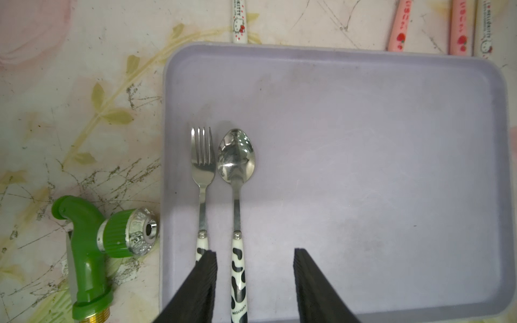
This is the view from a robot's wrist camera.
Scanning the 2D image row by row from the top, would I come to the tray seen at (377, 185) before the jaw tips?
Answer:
Yes.
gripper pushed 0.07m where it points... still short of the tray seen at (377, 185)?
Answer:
Yes.
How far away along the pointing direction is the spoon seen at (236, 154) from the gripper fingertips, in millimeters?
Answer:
Approx. 92mm.
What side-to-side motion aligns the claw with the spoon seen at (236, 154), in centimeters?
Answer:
Left by 1.9cm.
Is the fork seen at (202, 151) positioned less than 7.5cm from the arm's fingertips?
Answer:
No.
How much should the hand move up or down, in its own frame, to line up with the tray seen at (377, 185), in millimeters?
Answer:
Down by 29mm.
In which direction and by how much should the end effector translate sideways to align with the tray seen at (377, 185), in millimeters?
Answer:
Right by 137mm.
